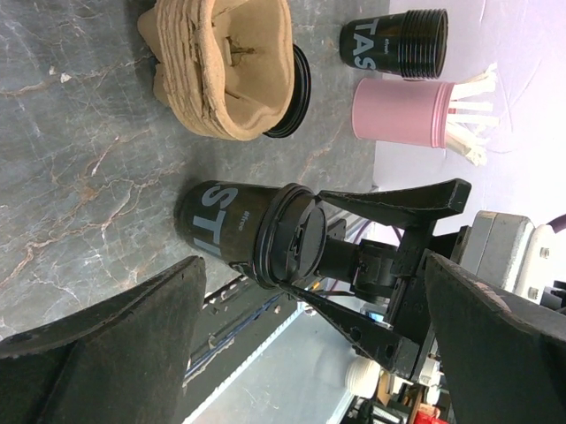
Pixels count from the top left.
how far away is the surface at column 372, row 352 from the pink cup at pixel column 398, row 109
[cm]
About 46.9 cm.

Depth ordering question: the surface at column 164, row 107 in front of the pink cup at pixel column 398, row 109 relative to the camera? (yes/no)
yes

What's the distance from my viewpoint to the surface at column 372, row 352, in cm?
Around 22.7 cm.

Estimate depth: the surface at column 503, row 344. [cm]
It's roughly 8.1 cm from the lens.

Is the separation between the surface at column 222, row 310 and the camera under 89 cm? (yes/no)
yes

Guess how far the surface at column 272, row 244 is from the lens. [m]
Estimated at 0.287 m.

